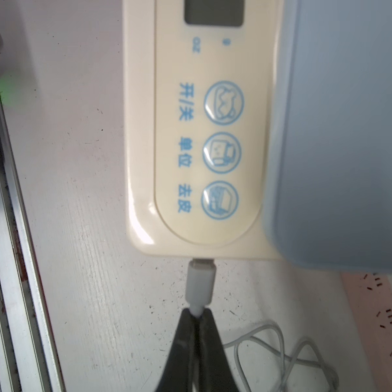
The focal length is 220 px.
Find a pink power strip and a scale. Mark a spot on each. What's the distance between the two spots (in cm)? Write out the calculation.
Pink power strip: pixel (382, 316), depth ≈ 26.7 cm
Scale: pixel (204, 135), depth ≈ 7.5 cm
Difference in the image plane ≈ 27.4 cm
Depth difference = 26.7 - 7.5 = 19.2 cm
Distance = √(difference in the image plane² + depth difference²) = √(27.4² + 19.2²) = 33.5 cm
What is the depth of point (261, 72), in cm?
7.1
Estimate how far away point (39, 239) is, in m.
0.273
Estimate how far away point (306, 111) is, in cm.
6.4
